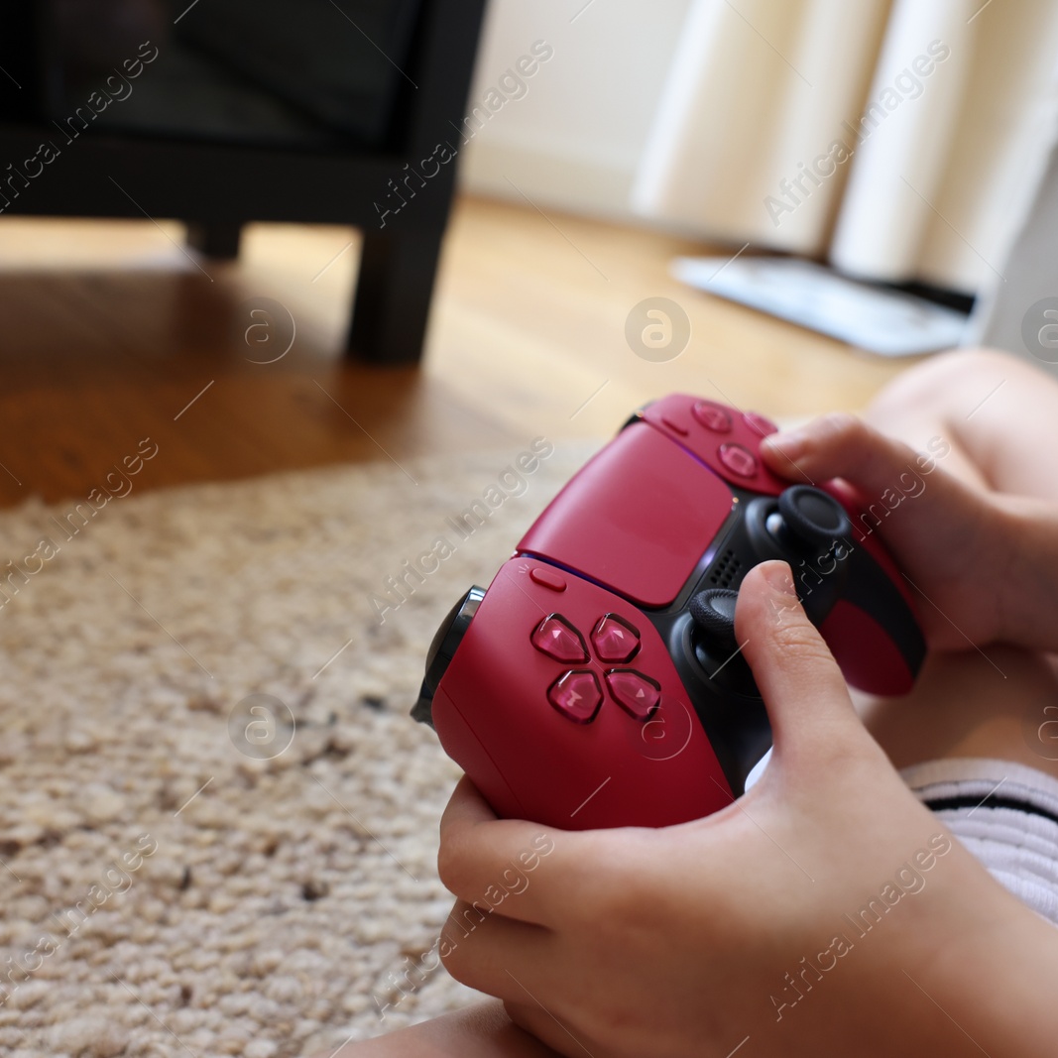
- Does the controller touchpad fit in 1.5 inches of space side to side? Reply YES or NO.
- NO.
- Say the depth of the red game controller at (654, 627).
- 14.3 inches.
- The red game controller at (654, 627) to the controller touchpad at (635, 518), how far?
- 1.5 inches.
